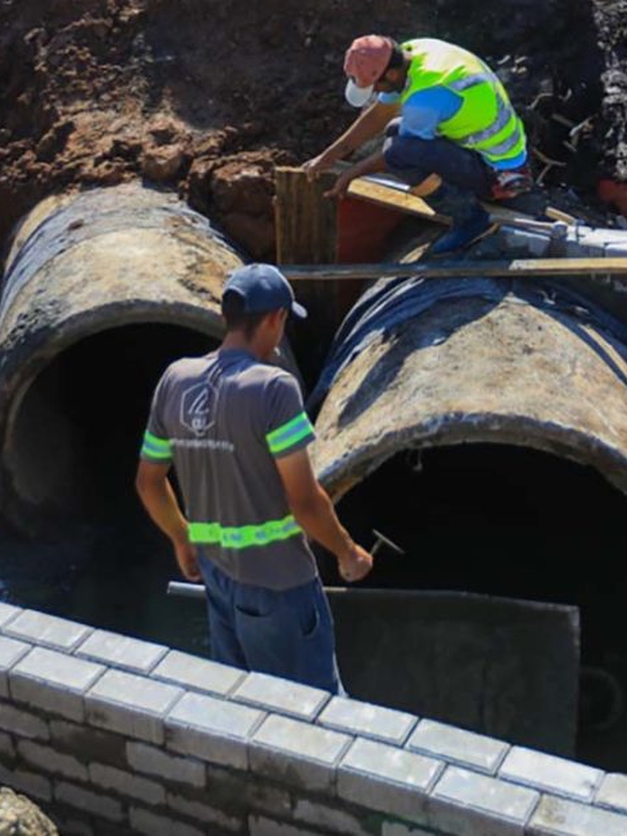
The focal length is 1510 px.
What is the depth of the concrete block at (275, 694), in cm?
385.5
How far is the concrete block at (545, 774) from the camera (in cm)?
353.9
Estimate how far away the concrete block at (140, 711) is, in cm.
388.1
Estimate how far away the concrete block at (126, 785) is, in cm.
399.8
